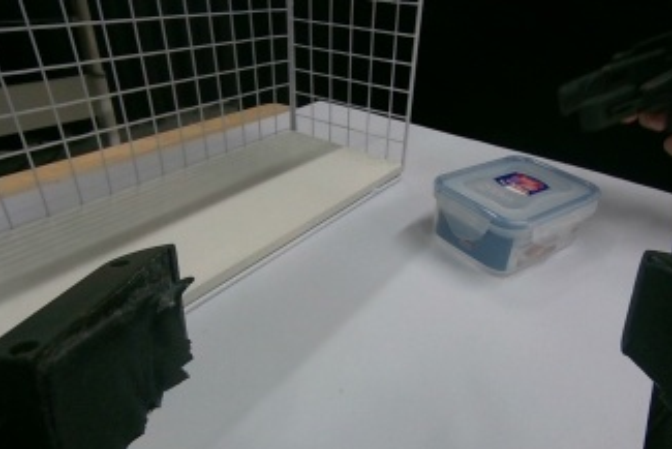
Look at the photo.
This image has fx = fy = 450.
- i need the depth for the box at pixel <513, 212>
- about 0.325m
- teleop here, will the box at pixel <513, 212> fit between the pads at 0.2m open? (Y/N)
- Y
